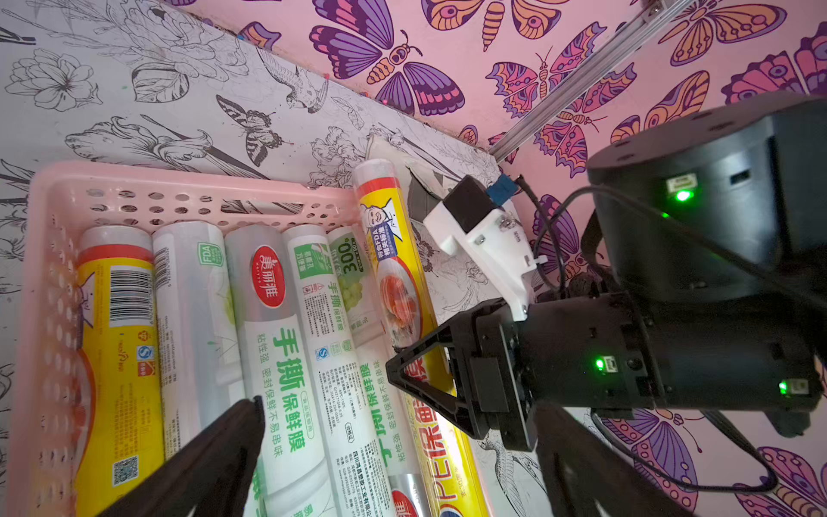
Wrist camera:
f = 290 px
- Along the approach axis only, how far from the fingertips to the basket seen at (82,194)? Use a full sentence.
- The fingertips would draw even with the basket seen at (82,194) after a forward move of 112 mm.
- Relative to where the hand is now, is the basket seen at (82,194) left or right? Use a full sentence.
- The basket seen at (82,194) lies to the gripper's left.
